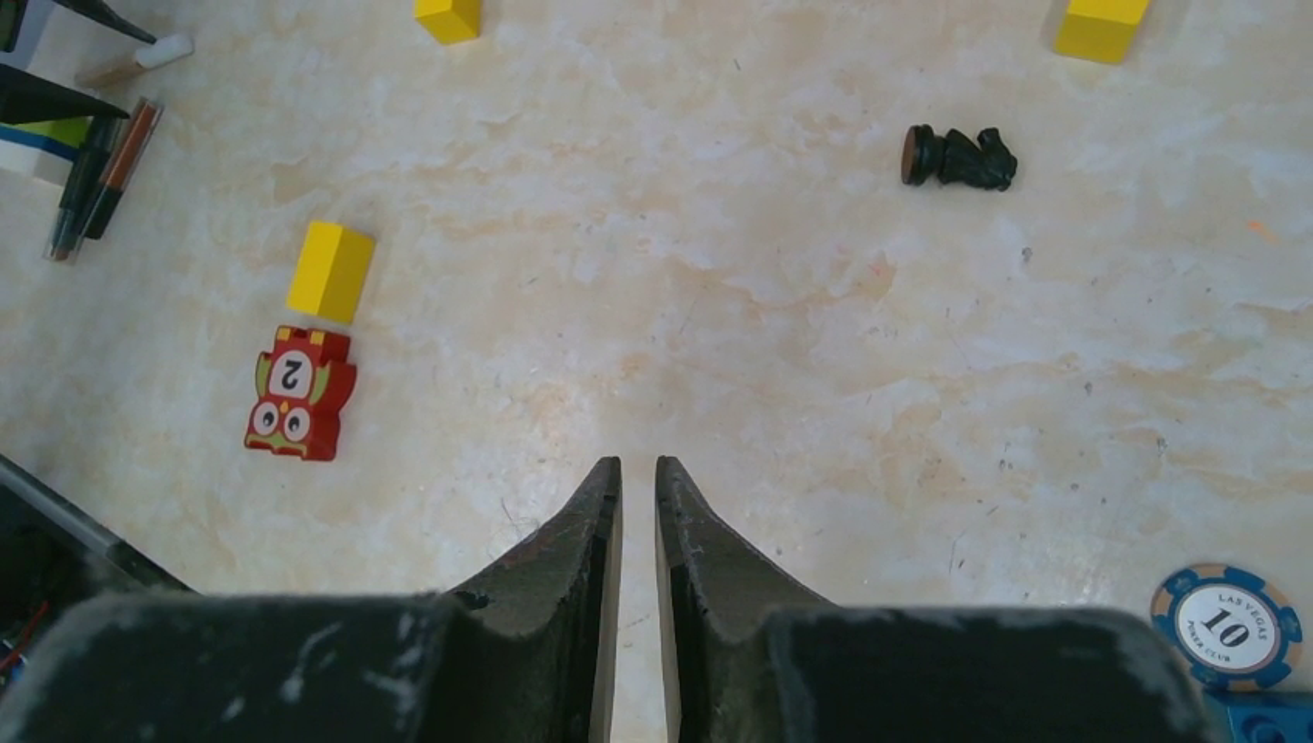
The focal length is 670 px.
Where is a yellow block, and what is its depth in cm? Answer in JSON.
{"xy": [335, 251], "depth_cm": 35.5}
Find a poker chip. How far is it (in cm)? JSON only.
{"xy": [1228, 619], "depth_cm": 22.0}
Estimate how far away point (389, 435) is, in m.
0.352
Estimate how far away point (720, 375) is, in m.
0.297
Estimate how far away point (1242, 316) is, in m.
0.235
